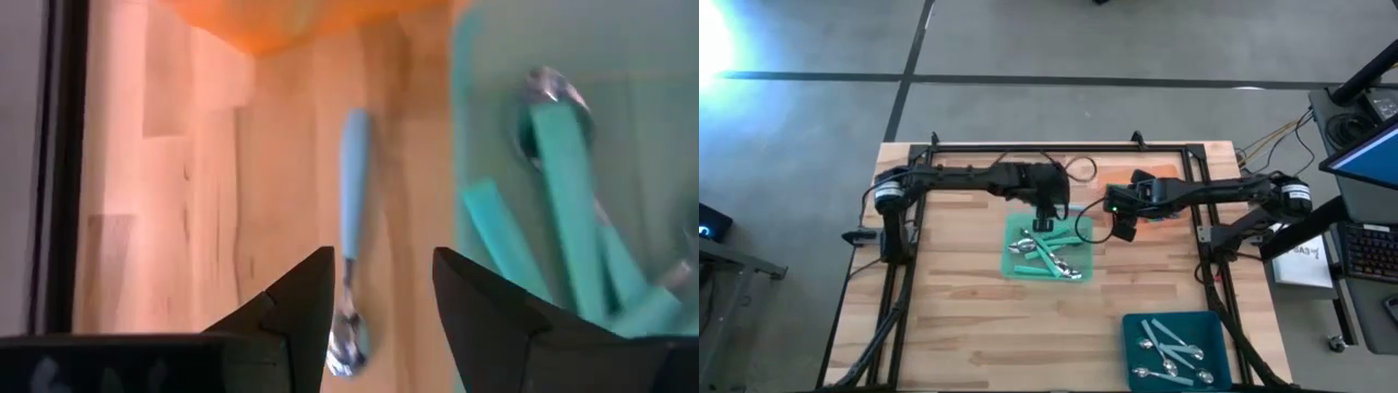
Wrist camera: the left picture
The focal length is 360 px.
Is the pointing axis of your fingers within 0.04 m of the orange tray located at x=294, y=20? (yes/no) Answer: No
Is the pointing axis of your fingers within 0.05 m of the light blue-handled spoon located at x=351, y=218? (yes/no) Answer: Yes
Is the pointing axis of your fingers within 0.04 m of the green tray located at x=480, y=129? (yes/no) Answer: No
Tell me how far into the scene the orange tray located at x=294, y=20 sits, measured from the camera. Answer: 0.230 m
